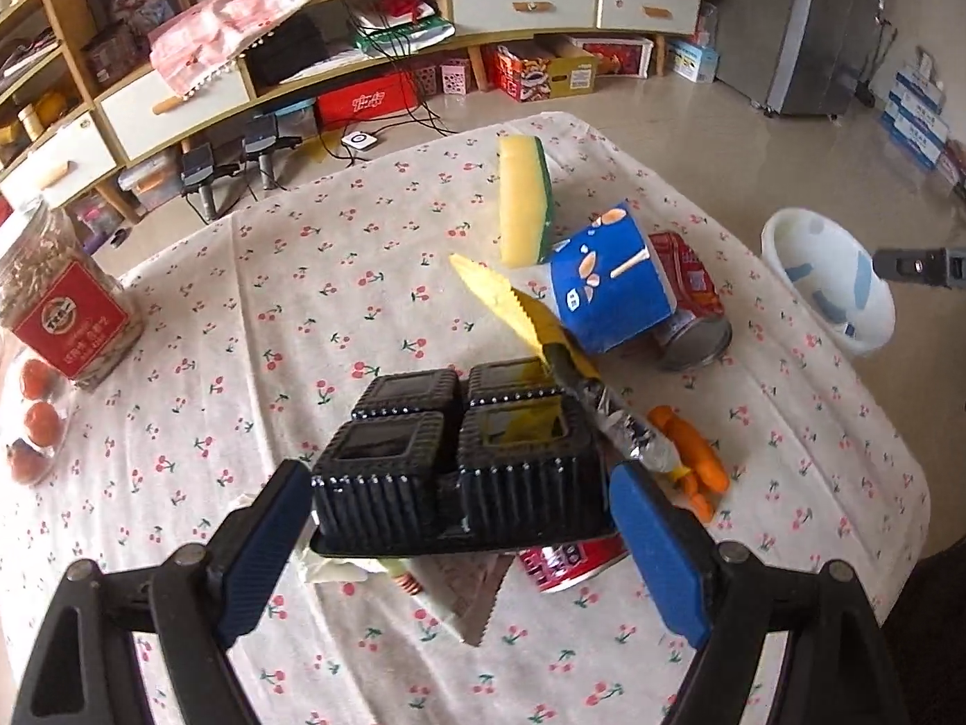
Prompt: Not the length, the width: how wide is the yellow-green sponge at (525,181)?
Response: 34 mm.

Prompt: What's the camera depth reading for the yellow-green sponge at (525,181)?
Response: 263 mm.

